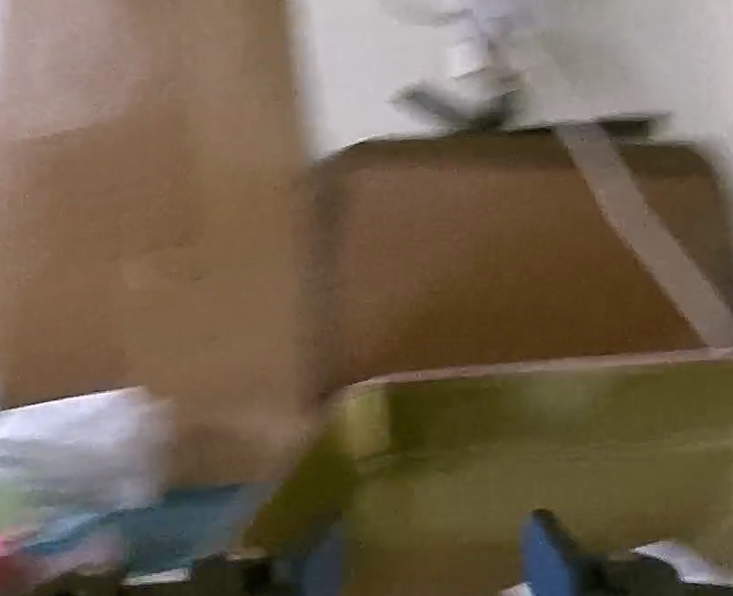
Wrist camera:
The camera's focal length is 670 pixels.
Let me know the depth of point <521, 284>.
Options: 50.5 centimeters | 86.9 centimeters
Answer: 50.5 centimeters
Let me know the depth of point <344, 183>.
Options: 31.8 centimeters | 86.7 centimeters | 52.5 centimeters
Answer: 52.5 centimeters
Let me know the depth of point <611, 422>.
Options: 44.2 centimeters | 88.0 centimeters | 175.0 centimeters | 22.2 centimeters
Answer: 44.2 centimeters
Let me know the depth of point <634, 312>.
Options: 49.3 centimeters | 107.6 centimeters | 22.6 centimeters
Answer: 49.3 centimeters
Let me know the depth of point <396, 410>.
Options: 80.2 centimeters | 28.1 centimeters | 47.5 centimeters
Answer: 47.5 centimeters
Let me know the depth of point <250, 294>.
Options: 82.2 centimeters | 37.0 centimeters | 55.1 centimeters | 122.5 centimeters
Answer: 55.1 centimeters
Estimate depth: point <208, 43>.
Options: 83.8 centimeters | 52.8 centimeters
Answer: 52.8 centimeters
